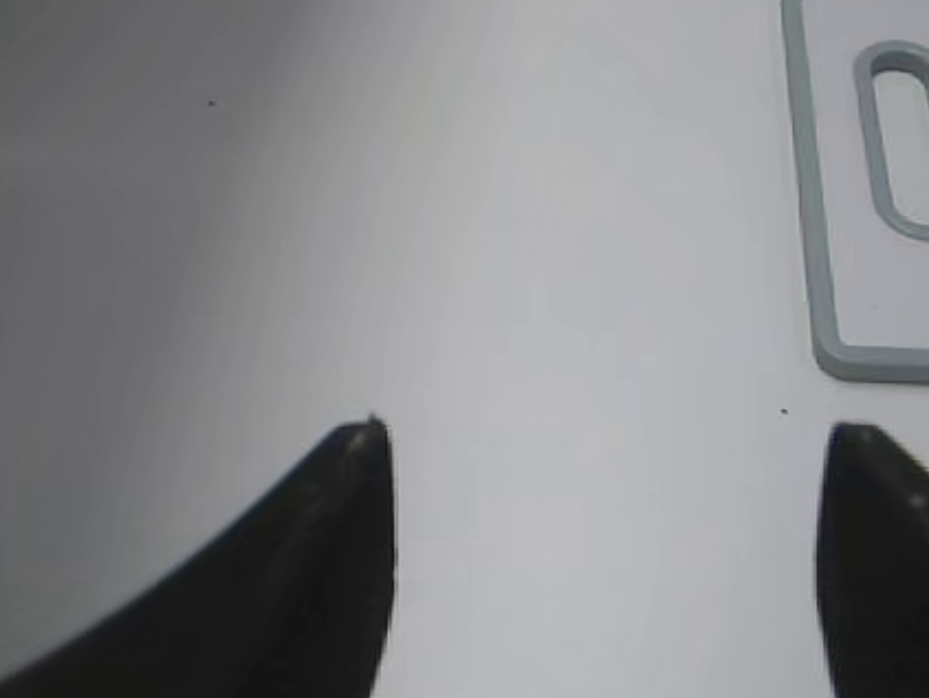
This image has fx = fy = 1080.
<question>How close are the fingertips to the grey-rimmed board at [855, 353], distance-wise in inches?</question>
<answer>~11.1 inches.</answer>
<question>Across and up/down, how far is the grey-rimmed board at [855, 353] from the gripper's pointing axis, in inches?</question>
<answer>3.6 inches right, 4.2 inches down.</answer>
